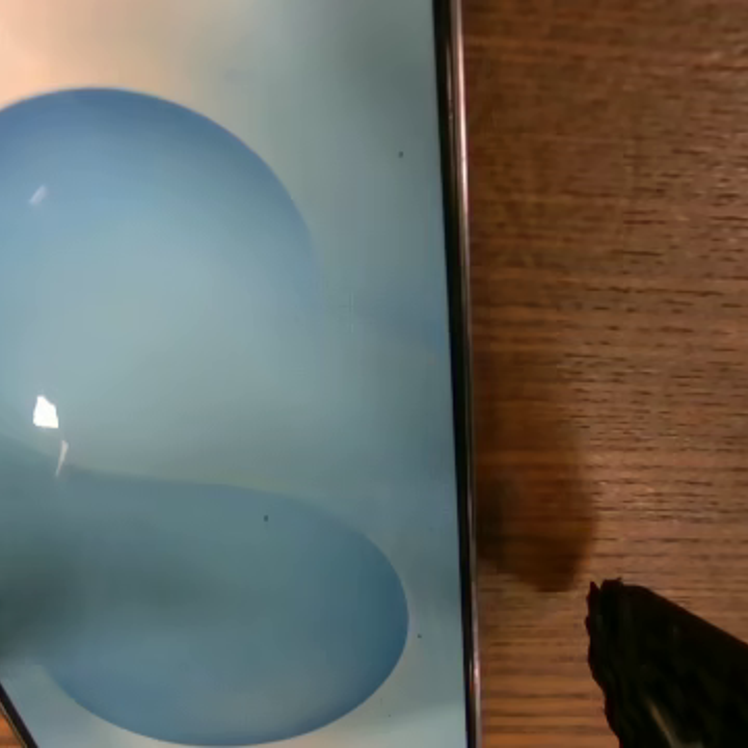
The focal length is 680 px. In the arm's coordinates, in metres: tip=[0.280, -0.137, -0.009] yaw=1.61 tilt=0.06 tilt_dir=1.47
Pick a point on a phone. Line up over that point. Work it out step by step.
Phone: pixel (90, 210)
Spot straight below the gripper: (285, 614)
Offset right in the image ≈ -0.020 m
Offset up in the image ≈ 0.058 m
Image right, in the arm's axes = (cos(yaw), sin(yaw)) = (cos(1.61), sin(1.61)) = (-0.039, 0.999)
Image up, in the arm's axes = (-sin(yaw), cos(yaw)) = (-0.999, -0.039)
Move = offset right × image right + offset up × image up = -0.020 × (-0.039, 0.999) + 0.058 × (-0.999, -0.039) = (-0.057, -0.022) m
Goal = tip + move = (0.280, -0.137) + (-0.057, -0.022) = (0.223, -0.159) m
Distance to move = √((-0.057)² + (-0.022)²) = 0.061 m
Lined up before moving (within 0.02 m)? 0.061 ≥ 0.02, so no
